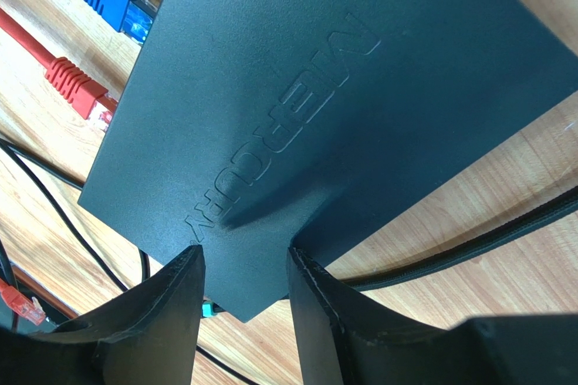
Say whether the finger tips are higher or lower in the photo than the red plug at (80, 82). Lower.
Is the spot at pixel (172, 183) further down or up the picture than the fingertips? Up.
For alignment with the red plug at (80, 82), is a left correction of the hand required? Yes.
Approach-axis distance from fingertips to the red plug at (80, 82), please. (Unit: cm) 5.1 centimetres.
